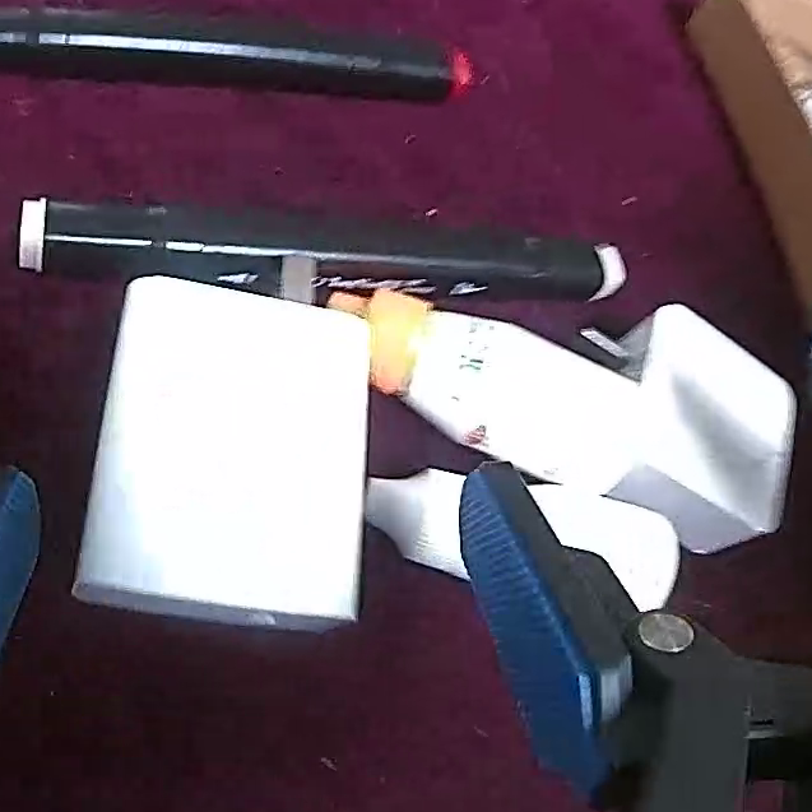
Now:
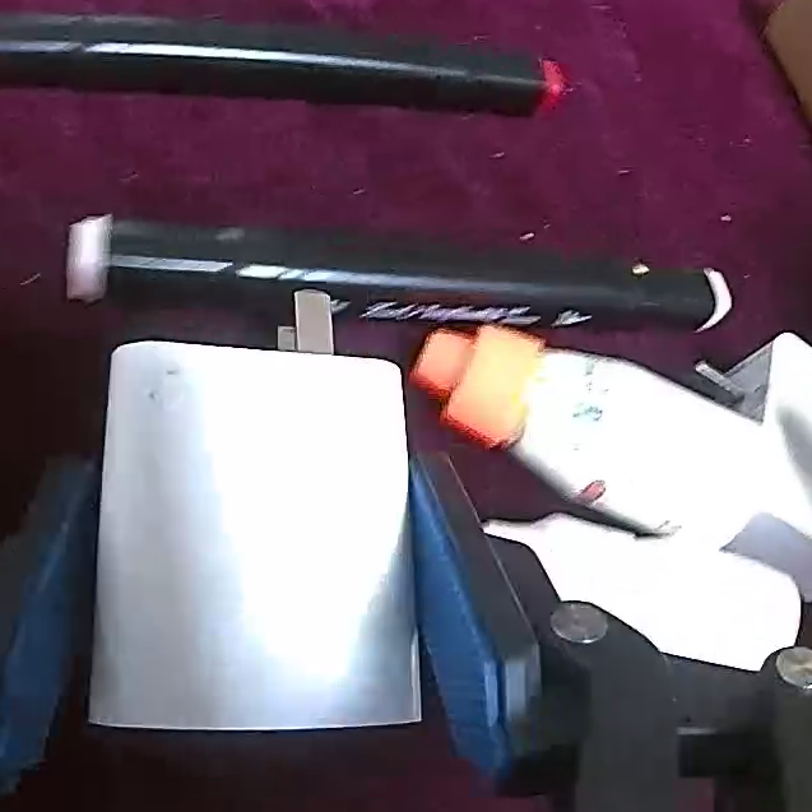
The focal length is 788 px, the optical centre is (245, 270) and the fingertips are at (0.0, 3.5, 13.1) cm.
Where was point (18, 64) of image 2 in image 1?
out of view
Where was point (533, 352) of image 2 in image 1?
[421, 311]
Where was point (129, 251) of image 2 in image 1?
[67, 227]
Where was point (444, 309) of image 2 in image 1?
[347, 279]
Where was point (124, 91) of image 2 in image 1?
[71, 77]
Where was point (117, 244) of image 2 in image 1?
[58, 220]
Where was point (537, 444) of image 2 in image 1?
[422, 392]
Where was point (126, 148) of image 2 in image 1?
[70, 130]
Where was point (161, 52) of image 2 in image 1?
[103, 44]
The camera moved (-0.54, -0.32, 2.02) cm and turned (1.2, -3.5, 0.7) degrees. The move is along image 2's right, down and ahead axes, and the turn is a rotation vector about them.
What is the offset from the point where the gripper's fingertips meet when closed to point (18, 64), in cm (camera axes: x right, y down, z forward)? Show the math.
In image 1: out of view, so can't triangulate
Depth by eye ≈ 16.2 cm
Right of the camera ≈ -4.9 cm
Down from the camera ≈ -4.5 cm
From the fingertips = (right, down, depth) − fingertips = (-4.9, -4.5, 16.2) − (0.0, 3.5, 13.1) = (-4.9, -8.0, 3.1) cm
Between the fingers? no
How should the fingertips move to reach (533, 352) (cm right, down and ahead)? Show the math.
In image 1: (421, 311)
Lens distortion: too large to triangulate
Depth by eye ≈ 13.5 cm
Right of the camera ≈ 5.2 cm
Down from the camera ≈ 1.5 cm
From the fingertips = (right, down, depth) − fingertips = (5.2, 1.5, 13.5) − (0.0, 3.5, 13.1) = (5.2, -2.0, 0.4) cm
Between the fingers? no
